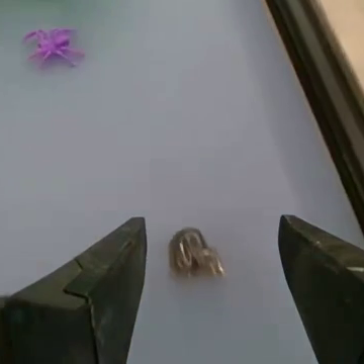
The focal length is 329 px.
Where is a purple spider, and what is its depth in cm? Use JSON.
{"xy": [53, 45], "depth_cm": 19.5}
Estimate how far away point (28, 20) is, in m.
0.204
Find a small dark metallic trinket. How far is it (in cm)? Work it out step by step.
Position in the image: (195, 252)
Edge pixels: (169, 252), (217, 252)
Span in pixels = 217 − 169 = 48 px
Real span ≈ 2.2 cm
Distance = focal length × real span / span in pixels = 329 × 2.2 / 48 = 15.1 cm
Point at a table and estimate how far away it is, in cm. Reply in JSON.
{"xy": [111, 132], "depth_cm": 17.7}
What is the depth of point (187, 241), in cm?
15.6
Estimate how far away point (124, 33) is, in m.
0.205
